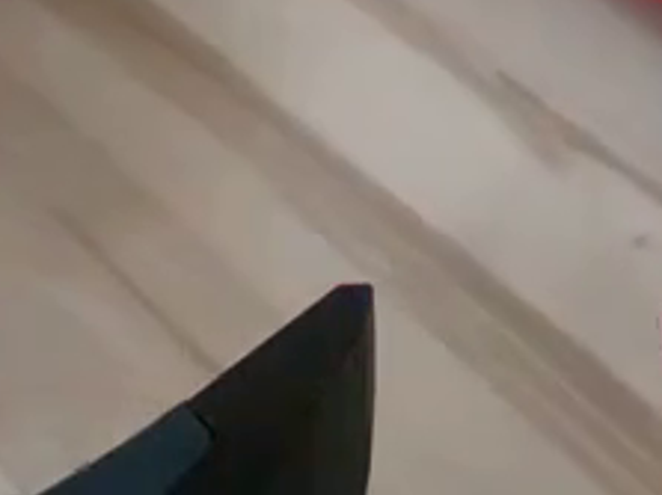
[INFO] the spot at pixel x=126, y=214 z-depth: 12.0 inches
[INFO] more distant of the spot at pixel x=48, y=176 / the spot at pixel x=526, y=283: the spot at pixel x=48, y=176
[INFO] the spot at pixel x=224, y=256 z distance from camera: 11.5 inches
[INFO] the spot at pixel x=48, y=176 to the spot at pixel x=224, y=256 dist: 2.6 inches
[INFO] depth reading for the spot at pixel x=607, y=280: 10.1 inches
